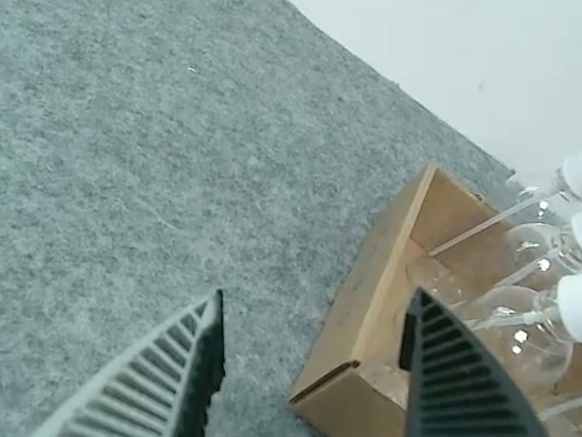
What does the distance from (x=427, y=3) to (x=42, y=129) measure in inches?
12.18

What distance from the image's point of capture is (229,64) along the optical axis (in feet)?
1.102

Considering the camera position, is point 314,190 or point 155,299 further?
point 314,190

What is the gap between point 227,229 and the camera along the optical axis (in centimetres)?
26.6

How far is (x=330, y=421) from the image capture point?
8.67 inches

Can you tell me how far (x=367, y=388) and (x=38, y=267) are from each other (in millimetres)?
134

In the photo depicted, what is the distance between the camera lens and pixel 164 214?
25.5 cm

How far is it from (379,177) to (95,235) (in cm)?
17.3

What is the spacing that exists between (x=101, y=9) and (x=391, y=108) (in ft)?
0.629

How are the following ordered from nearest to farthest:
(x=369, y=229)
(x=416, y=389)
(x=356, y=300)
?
(x=416, y=389) < (x=356, y=300) < (x=369, y=229)

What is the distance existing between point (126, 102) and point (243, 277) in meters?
0.109

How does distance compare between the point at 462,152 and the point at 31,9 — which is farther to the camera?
the point at 462,152

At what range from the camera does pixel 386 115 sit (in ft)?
1.234

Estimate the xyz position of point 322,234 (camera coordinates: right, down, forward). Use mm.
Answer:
(17, 8, 292)

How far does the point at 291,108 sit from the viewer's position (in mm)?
338

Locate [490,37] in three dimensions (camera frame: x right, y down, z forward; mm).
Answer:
(152, -138, 432)

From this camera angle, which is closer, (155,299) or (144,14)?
(155,299)

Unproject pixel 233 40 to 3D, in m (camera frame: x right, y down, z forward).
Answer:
(-0.036, -0.111, 0.351)

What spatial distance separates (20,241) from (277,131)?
0.154 meters

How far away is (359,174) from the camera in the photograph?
0.331 metres

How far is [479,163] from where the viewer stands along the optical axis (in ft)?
1.303

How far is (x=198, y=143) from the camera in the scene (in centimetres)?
29.0

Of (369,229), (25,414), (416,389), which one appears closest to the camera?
(416,389)
